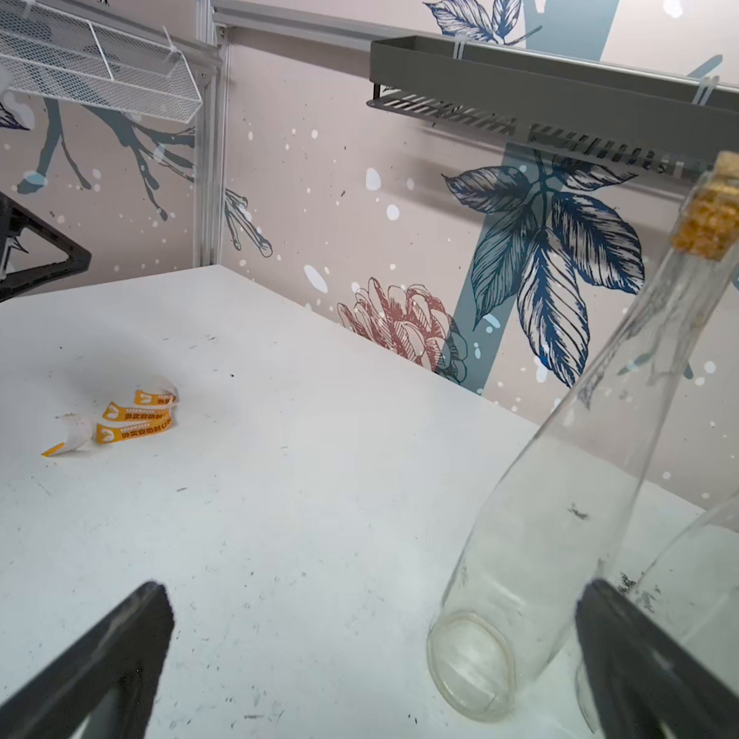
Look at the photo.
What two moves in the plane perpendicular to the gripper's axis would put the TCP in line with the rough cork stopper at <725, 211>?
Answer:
Right by 5.2 in, up by 2.6 in.
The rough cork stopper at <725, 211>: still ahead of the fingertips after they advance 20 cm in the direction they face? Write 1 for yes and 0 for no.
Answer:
0
